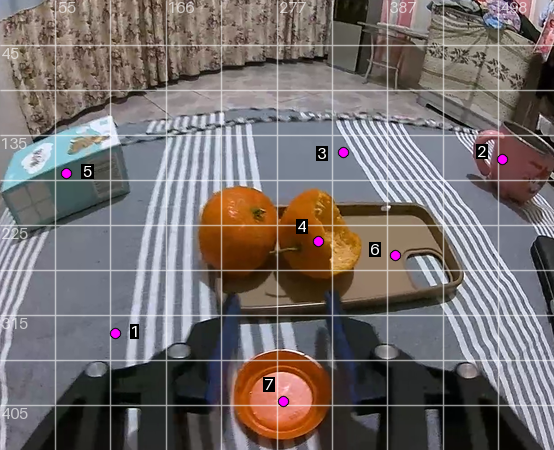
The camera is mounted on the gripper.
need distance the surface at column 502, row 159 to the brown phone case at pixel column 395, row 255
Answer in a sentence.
The surface at column 502, row 159 and the brown phone case at pixel column 395, row 255 sit about 186 mm from each other.
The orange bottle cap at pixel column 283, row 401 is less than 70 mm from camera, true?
No
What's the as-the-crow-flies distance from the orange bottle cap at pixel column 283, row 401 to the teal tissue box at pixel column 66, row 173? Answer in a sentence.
Going straight from the orange bottle cap at pixel column 283, row 401 to the teal tissue box at pixel column 66, row 173 covers 203 mm.
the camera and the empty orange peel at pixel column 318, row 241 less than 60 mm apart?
No
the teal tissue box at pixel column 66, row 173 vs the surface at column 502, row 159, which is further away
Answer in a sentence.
Out of the teal tissue box at pixel column 66, row 173 and the surface at column 502, row 159, the one further from the camera is the surface at column 502, row 159.
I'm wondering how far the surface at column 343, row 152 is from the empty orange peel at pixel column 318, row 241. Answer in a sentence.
The 3D distance between the empty orange peel at pixel column 318, row 241 and the surface at column 343, row 152 comes to 156 mm.
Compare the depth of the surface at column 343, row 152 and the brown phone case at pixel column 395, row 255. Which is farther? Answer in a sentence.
Of the two, the surface at column 343, row 152 and the brown phone case at pixel column 395, row 255, the farther is the surface at column 343, row 152.
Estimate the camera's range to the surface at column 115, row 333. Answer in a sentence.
The z-distance from the camera to the surface at column 115, row 333 is 122 mm.
